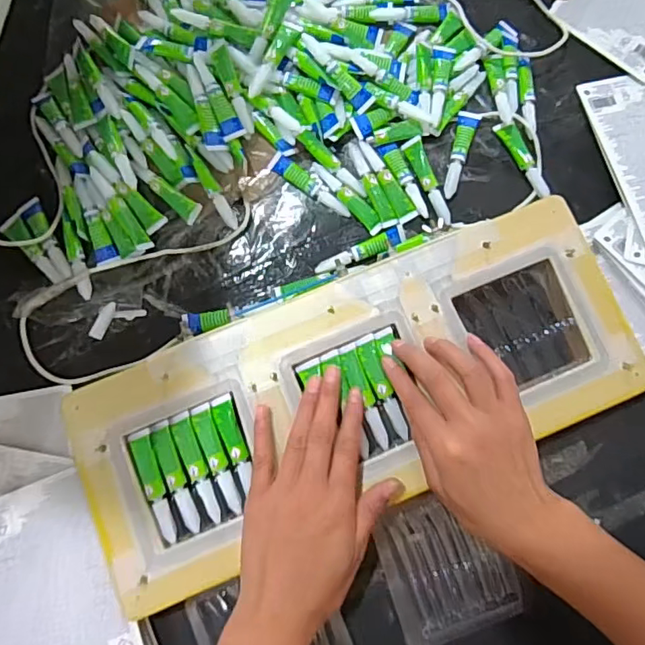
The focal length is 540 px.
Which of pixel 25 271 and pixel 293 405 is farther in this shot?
pixel 25 271

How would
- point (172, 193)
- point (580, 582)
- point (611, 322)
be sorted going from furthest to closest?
point (172, 193) → point (611, 322) → point (580, 582)

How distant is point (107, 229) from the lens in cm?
46.4

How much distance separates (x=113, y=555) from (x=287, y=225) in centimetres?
28.3

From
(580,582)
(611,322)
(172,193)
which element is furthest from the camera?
(172,193)

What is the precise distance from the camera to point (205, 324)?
0.456 metres

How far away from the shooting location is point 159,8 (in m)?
0.470

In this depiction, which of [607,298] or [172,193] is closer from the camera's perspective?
[607,298]

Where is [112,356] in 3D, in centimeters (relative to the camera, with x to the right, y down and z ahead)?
(-17.4, 2.5, 46.5)

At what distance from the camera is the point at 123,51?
45.9 cm

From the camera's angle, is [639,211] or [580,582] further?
[639,211]

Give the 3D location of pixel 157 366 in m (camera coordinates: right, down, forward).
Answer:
(-0.124, 0.031, 0.422)

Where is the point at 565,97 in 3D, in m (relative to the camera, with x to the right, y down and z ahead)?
(0.225, -0.209, 0.467)

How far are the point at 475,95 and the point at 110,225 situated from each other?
0.346m

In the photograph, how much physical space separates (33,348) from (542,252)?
425 millimetres

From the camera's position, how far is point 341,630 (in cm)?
42.9

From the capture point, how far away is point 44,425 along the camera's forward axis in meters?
0.454

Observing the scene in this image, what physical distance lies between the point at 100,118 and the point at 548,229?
39.3 cm

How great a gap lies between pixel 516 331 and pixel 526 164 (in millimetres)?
152

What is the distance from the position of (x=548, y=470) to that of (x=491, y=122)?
0.303 m

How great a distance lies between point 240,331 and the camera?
426 millimetres

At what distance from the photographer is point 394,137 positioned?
1.503ft

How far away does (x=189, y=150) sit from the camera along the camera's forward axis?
1.497 feet
